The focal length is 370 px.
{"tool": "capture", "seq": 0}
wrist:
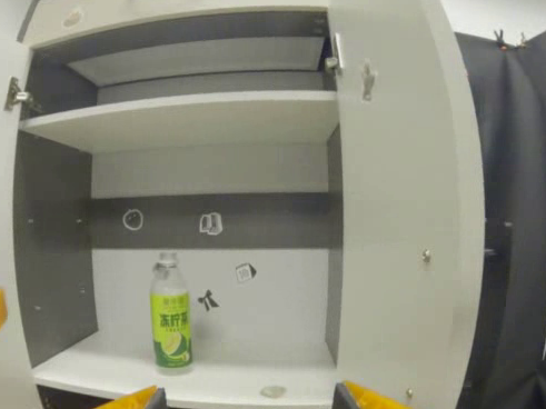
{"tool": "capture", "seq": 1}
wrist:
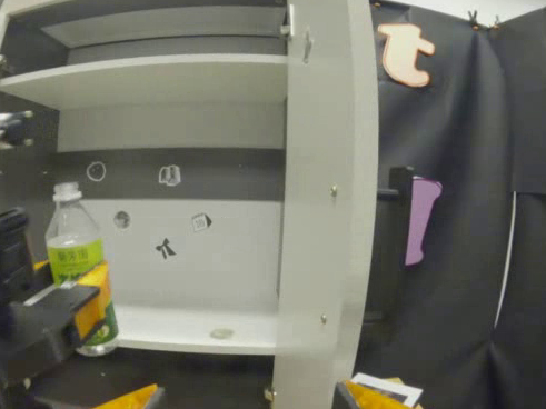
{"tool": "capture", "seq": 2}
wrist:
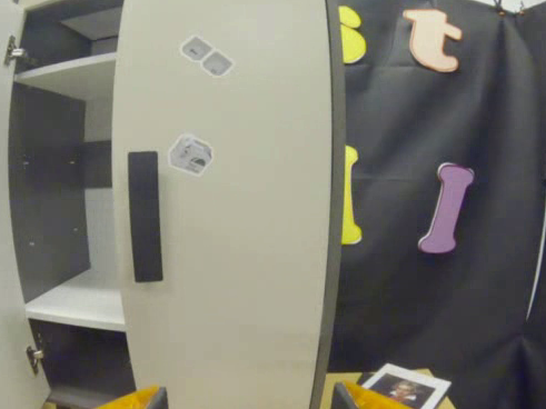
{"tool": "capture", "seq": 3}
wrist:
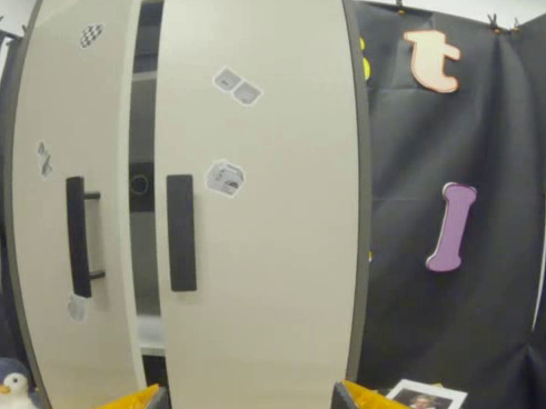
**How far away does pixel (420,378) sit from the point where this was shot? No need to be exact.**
88cm.

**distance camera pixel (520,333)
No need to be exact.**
85cm.

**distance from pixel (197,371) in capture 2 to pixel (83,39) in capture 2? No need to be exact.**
71cm.

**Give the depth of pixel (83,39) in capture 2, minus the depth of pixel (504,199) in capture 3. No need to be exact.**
-28cm.

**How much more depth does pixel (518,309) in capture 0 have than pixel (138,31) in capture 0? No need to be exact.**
35cm.

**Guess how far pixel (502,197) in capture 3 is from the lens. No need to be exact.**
86cm.

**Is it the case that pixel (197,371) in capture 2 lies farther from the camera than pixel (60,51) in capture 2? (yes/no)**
No.

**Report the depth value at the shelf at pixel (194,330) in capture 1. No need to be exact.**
45cm.

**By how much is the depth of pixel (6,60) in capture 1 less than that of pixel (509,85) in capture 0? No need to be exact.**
44cm.

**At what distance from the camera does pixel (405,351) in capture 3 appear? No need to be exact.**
88cm.

